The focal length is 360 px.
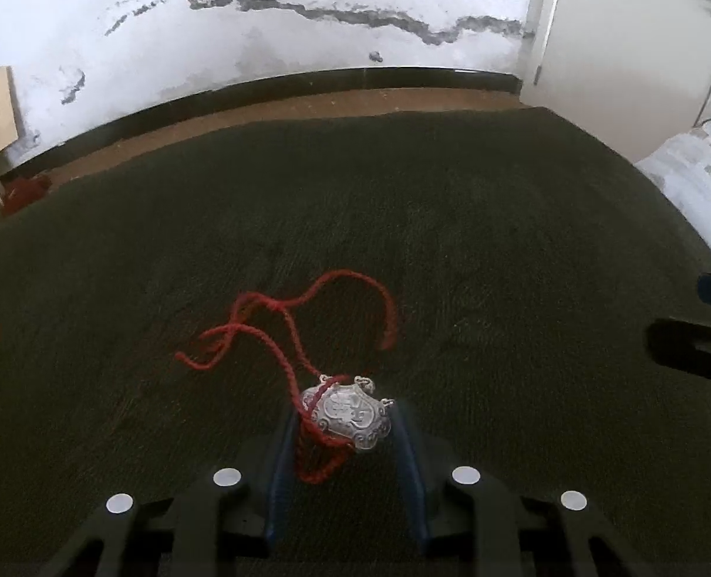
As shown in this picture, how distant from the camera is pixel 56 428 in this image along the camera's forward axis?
13.1 centimetres

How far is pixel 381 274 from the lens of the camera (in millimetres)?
201

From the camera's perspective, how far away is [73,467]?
0.12m

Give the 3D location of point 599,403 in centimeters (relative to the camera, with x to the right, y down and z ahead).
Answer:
(13.5, 6.0, 15.7)

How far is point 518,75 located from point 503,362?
1.88 m

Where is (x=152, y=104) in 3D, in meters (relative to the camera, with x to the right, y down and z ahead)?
(-0.792, -0.759, 1.134)

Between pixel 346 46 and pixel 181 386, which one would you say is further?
pixel 346 46

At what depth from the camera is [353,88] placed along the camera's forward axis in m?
1.38

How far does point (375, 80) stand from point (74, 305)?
1.53 meters

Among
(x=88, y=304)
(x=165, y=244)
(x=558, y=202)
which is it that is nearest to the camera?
(x=88, y=304)

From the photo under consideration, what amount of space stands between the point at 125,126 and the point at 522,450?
1609 millimetres

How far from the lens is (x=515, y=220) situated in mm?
239

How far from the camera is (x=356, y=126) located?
1.001ft

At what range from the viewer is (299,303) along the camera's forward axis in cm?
18.7

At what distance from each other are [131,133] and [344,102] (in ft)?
2.91

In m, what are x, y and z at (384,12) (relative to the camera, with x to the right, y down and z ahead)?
(0.127, -1.126, 1.139)

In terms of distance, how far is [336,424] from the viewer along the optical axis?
0.12 m

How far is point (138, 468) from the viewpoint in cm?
12.8

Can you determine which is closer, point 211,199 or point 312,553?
point 312,553

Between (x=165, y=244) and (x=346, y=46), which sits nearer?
(x=165, y=244)

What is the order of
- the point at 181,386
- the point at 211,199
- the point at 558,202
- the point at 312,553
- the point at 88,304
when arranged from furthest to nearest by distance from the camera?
the point at 558,202 → the point at 211,199 → the point at 88,304 → the point at 181,386 → the point at 312,553

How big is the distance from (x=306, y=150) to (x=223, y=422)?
21.9cm

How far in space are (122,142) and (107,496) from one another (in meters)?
1.53
